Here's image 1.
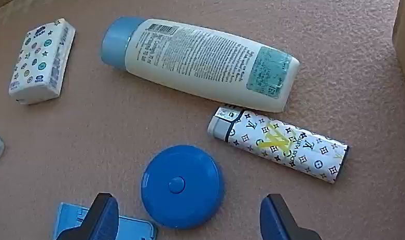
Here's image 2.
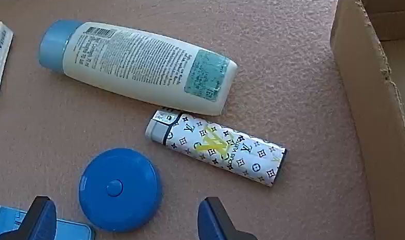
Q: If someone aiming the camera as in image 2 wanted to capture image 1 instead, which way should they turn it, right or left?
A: Left
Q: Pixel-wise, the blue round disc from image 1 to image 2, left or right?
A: Left
